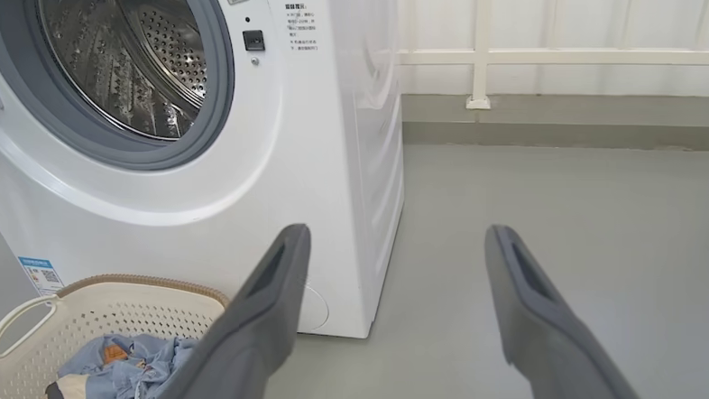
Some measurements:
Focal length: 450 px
1. Relative to the white washing machine at pixel 330,140, how far back does the white railing at pixel 664,57 sit, in inches? Digits only.
23.5
2. does the point at 621,56 exceed 58 inches in distance from the camera
no
3. Find the real distance, not the image one, between the cream basket at pixel 76,316 and the white washing machine at pixel 330,140. (Unit: inches) Digits only.
18.5
4. Which one is more in the foreground, the point at 119,216 or the light blue printed clothes at pixel 113,378?
light blue printed clothes at pixel 113,378
5. Is it the point at 160,246 or the point at 620,272 that's farther from the camera?
point at 620,272
